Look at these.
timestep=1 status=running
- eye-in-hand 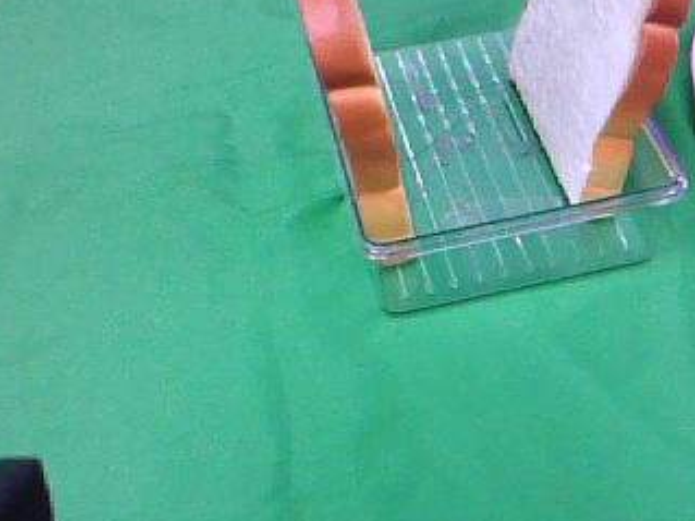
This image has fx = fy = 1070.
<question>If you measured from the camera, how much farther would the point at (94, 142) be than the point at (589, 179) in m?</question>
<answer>0.077</answer>
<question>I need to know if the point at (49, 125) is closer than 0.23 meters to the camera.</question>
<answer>no</answer>
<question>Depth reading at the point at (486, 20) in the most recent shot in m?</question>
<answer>0.564</answer>
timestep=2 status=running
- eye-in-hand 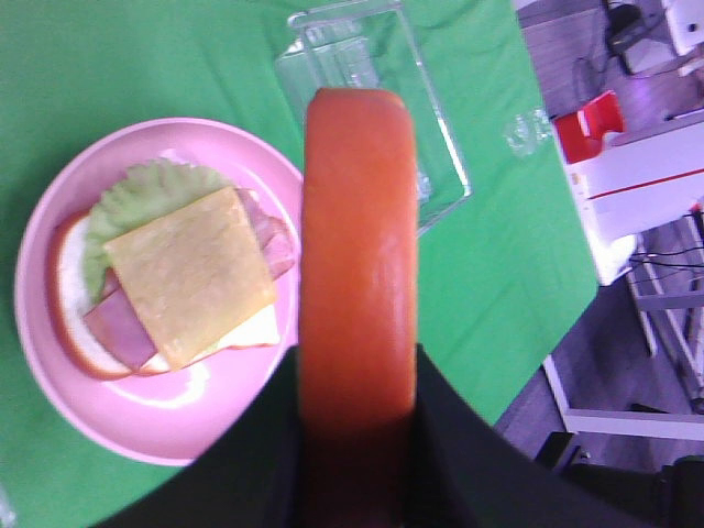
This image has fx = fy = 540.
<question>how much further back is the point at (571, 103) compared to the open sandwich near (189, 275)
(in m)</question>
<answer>2.271</answer>
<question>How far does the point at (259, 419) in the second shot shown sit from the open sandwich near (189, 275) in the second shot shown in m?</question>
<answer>0.257</answer>
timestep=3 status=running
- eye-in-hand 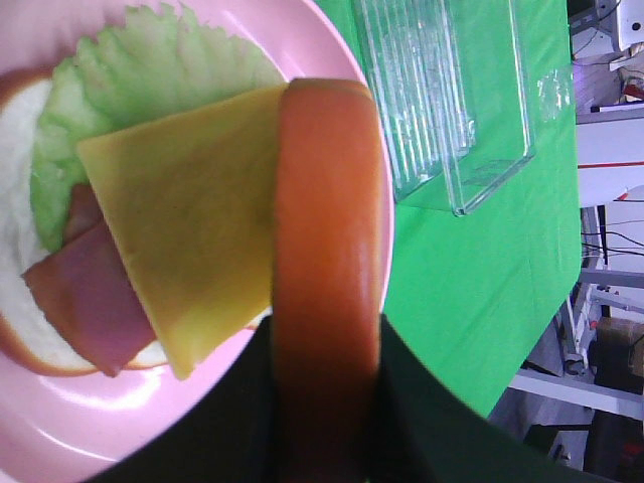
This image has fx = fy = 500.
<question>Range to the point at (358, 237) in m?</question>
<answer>0.081</answer>
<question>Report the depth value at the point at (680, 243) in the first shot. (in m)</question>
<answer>0.464</answer>
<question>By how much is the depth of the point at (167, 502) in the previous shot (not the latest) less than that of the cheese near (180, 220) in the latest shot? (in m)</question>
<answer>0.074</answer>
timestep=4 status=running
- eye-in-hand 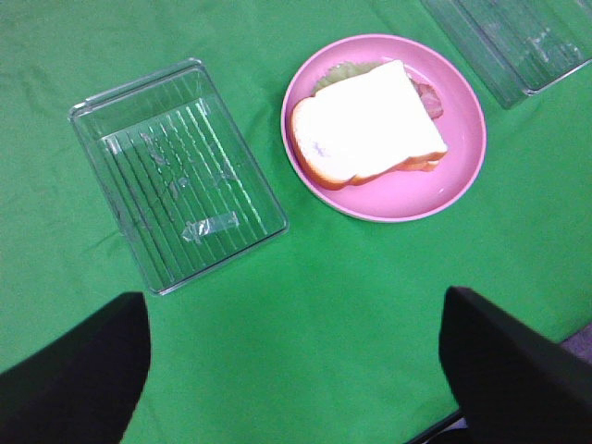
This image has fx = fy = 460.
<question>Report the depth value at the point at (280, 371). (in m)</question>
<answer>0.417</answer>
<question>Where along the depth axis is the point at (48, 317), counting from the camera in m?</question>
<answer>0.413</answer>
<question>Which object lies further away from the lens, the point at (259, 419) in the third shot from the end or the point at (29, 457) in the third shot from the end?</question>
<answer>point at (29, 457) in the third shot from the end</answer>
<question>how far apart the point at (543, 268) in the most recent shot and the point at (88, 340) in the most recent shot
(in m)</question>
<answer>0.481</answer>
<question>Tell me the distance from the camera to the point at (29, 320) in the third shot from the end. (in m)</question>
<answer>0.269</answer>
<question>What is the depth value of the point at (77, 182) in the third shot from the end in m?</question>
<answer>0.299</answer>
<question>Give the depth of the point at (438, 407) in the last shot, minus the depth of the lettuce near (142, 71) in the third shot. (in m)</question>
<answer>0.259</answer>
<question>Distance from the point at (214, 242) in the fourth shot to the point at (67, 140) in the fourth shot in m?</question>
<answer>0.182</answer>
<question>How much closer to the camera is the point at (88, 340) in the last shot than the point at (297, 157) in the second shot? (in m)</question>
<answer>0.350</answer>
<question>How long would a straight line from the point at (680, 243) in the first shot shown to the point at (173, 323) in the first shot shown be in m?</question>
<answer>0.222</answer>
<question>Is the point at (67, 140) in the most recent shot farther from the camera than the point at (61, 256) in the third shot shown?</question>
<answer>yes</answer>
